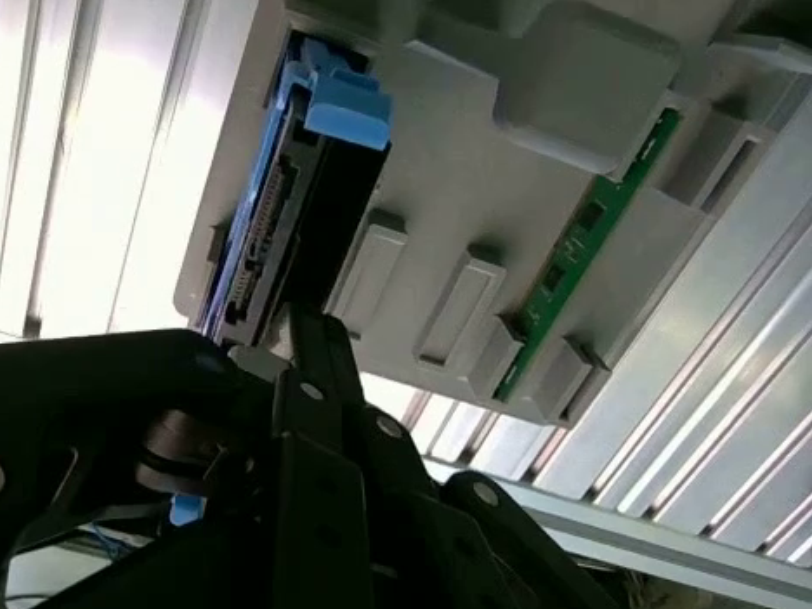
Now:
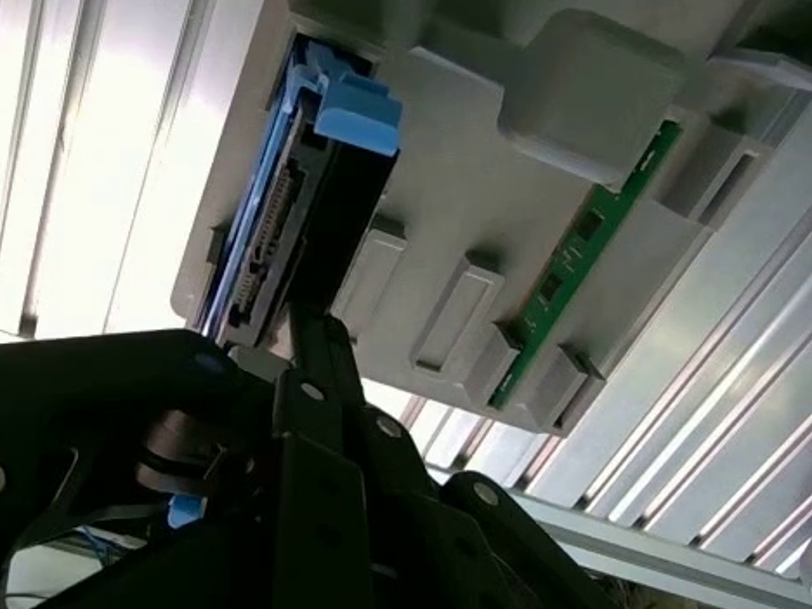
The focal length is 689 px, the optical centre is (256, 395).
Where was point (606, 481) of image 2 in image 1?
[614, 472]
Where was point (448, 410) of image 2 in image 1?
[453, 404]
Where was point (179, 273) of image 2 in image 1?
[181, 272]
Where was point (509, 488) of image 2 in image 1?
[514, 482]
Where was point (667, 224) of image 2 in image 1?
[669, 213]
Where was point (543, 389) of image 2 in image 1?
[548, 381]
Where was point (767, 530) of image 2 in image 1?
[777, 520]
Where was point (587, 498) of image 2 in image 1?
[595, 490]
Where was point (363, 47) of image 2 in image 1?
[359, 42]
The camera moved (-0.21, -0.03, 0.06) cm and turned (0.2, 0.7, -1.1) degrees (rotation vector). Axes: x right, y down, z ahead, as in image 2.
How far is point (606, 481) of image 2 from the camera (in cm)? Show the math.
In image 1: (614, 472)
Lens distortion: small
With the camera's turn undone = (614, 472) rotated by (-0.2, -0.7, 1.1) degrees = (602, 481)
Disparity in x = 602 - 606 = -4 px, too small to triangulate
Depth by eye ~ 38.0 cm
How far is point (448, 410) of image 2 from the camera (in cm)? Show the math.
In image 1: (453, 404)
Lens distortion: small
With the camera's turn undone = (453, 404) rotated by (-0.2, -0.7, 1.1) degrees = (444, 410)
Disparity in x = 444 - 448 = -4 px, too small to triangulate
Depth by eye ~ 35.7 cm
